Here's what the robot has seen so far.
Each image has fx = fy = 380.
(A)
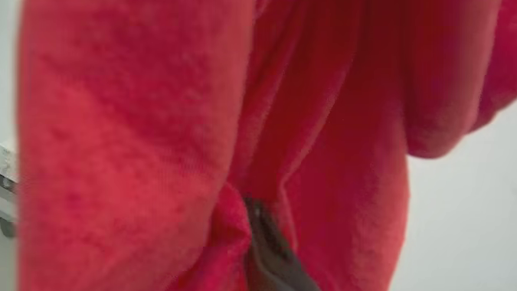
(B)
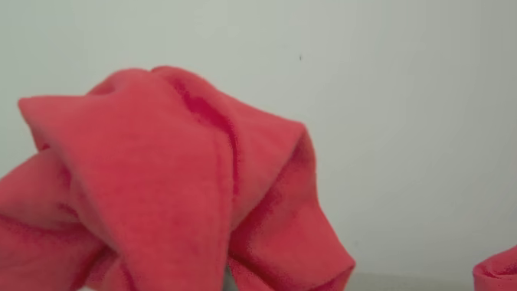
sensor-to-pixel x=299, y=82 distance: 68.6 cm
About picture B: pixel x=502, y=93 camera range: 67.7 cm
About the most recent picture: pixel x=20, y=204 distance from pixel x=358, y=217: 71.3 cm
